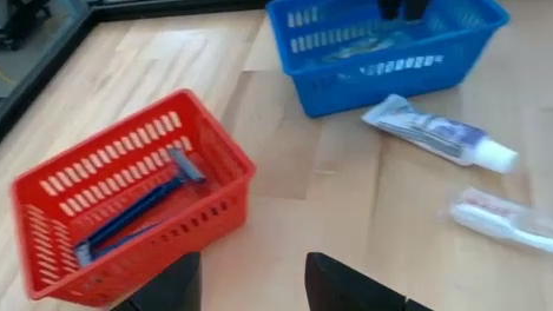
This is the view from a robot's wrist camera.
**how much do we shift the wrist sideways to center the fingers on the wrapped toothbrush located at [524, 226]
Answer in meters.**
Right: 0.166m

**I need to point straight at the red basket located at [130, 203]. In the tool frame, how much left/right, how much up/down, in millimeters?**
Left: 85mm, then down: 49mm

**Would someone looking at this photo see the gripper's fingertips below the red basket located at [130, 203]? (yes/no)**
Yes

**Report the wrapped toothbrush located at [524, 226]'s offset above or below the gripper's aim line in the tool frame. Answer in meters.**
Down: 0.031m

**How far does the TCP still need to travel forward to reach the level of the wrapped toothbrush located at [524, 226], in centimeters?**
Roughly 10.7cm

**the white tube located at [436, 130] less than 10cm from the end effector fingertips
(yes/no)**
No

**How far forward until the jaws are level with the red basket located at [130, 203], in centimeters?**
Roughly 19.8cm

